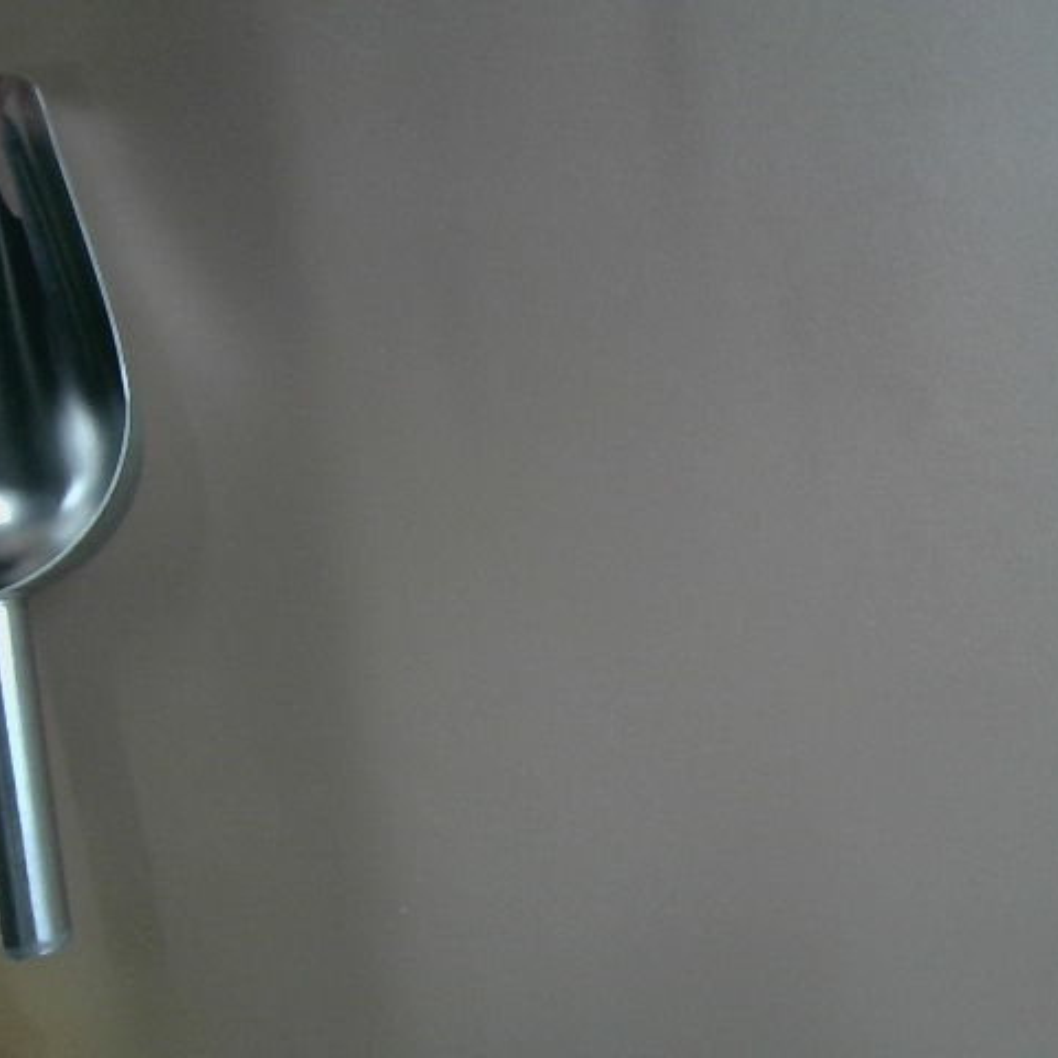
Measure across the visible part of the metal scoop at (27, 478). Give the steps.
Real size ≈ 24.1 cm
Edges: (27, 84), (27, 957)
Size in the image = 957 − 84 = 873 px
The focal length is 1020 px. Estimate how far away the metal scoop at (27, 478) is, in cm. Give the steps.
Distance from the camera = focal length × real size / size in the image = 1020 × 24.1 / 873 = 28.2 cm
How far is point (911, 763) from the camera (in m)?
0.339
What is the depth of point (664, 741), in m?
0.333
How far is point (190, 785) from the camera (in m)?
0.324
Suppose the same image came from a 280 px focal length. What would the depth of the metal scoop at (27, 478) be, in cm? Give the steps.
Distance from the camera = focal length × real size / size in the image = 280 × 24.1 / 873 = 7.7 cm
